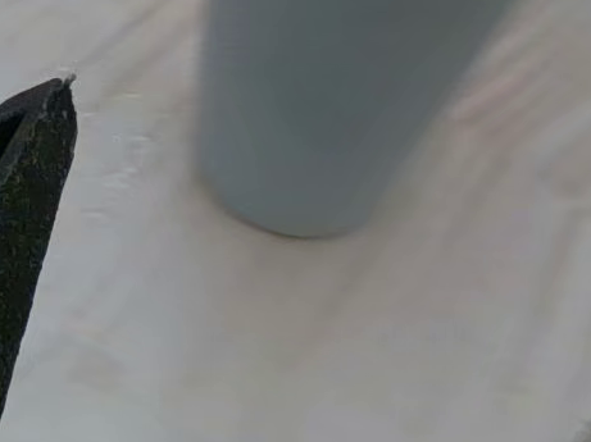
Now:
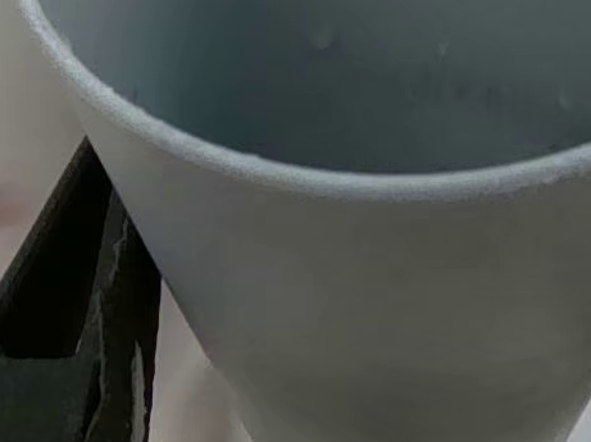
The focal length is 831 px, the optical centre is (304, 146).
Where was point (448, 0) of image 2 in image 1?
out of view
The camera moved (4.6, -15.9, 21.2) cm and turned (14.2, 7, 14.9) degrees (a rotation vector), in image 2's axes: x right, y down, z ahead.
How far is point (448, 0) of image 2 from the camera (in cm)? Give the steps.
In image 1: out of view, so can't triangulate
Depth by eye: about 12.7 cm
